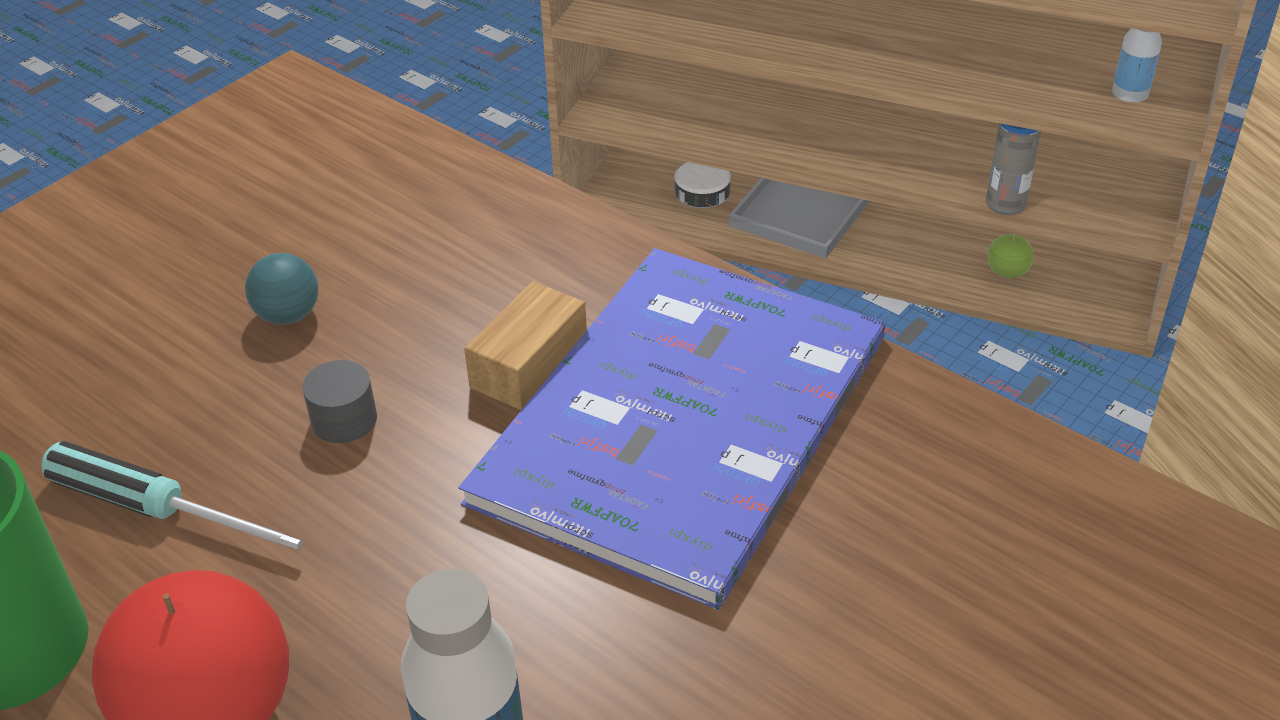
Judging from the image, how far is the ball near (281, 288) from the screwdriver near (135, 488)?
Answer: 0.142 meters
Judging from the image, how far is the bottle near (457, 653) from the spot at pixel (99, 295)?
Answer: 0.425 meters
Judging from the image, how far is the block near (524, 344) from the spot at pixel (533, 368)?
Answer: 0.013 meters
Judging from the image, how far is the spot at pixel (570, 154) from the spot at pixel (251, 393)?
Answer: 1.449 meters
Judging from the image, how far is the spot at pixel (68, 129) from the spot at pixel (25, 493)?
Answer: 2.010 meters
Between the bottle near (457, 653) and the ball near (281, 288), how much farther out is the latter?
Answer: 0.267 meters
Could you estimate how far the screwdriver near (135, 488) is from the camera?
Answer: 0.725 meters
